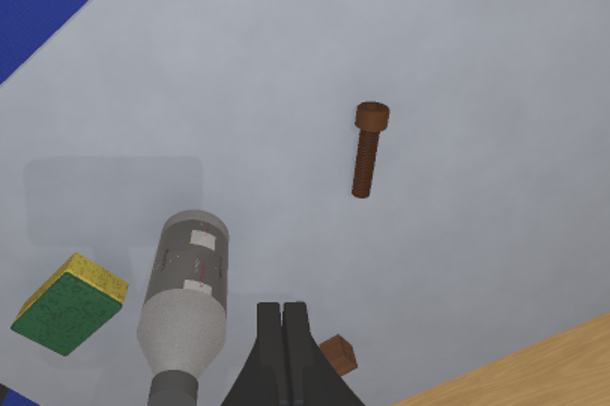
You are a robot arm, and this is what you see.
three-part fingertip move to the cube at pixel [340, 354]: Right: 3.6 inches, down: 12.0 inches, forward: 7.6 inches
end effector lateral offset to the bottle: Left: 2.0 inches
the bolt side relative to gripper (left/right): Right
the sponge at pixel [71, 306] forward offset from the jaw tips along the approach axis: 7.3 inches
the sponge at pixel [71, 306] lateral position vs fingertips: Left: 6.8 inches
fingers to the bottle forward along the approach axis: 4.3 inches
